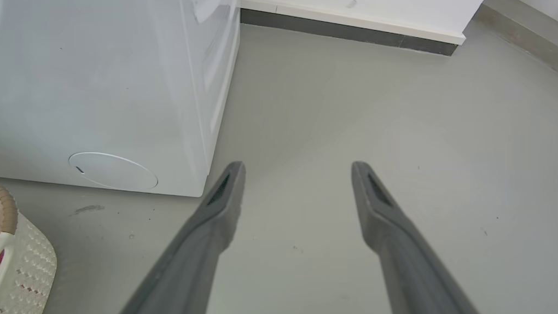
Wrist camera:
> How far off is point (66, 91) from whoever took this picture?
10.4 inches
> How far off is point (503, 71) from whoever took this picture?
33.7 inches
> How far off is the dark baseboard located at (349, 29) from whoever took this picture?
32.3 inches
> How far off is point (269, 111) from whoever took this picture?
25.0 inches
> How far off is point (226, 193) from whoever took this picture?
3.6 inches
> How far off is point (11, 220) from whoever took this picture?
11.1 inches
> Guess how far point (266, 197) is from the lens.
19.8 inches
